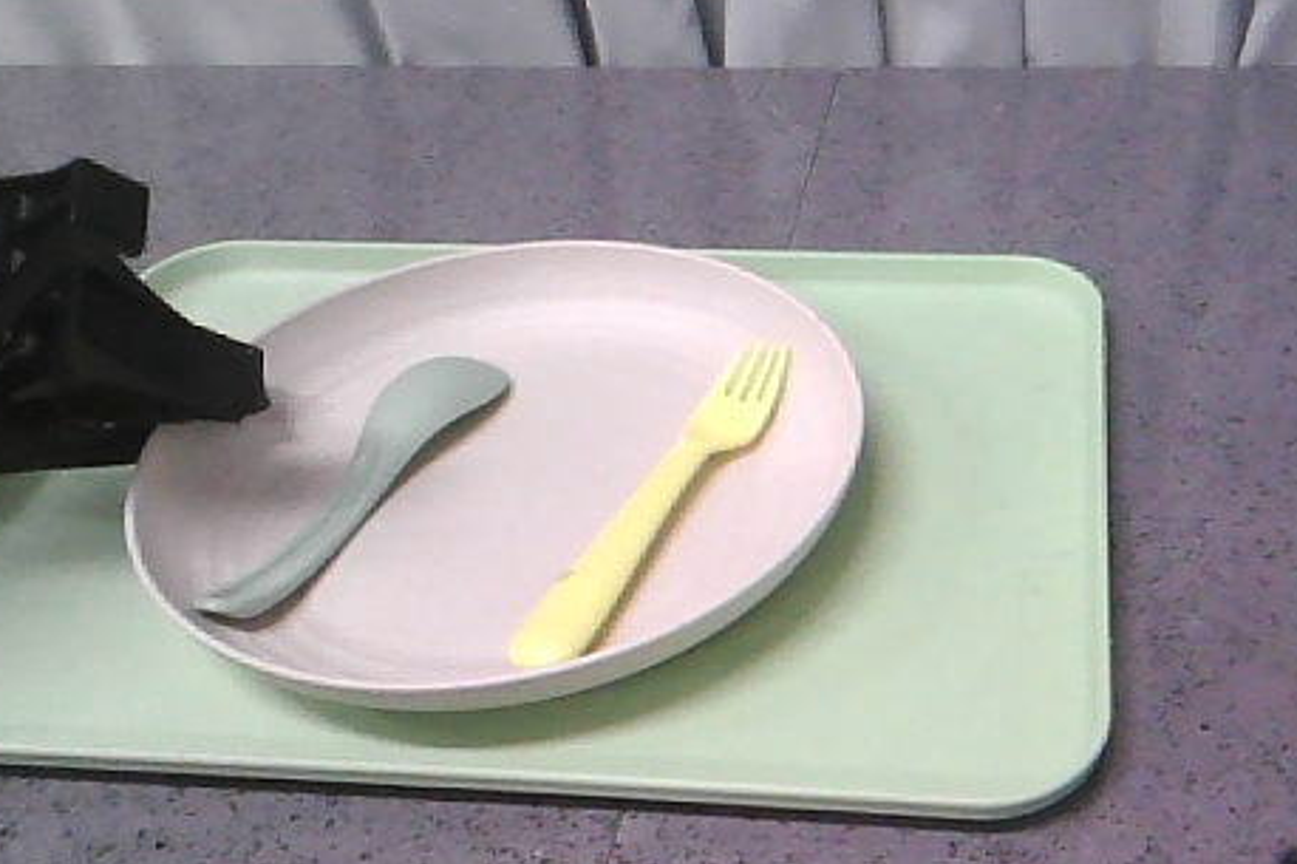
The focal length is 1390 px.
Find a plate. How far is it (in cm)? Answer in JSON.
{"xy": [615, 335], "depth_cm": 51.3}
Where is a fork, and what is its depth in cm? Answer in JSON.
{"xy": [729, 420], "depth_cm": 47.3}
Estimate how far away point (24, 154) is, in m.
0.677
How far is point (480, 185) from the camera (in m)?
0.634
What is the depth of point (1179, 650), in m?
0.403
